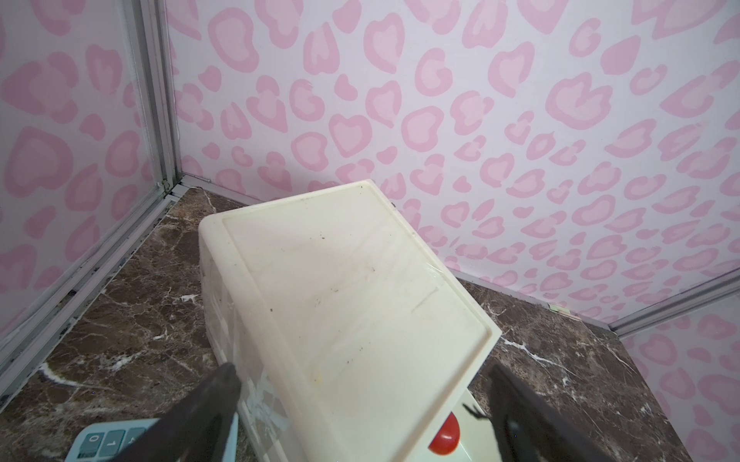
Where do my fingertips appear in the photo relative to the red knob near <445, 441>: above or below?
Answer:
above
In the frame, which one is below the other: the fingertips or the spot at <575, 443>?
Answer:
the spot at <575, 443>
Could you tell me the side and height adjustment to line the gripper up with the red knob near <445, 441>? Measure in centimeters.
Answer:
5.8 centimetres right; 11.6 centimetres down
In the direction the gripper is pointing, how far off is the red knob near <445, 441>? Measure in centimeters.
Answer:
roughly 3.6 centimetres
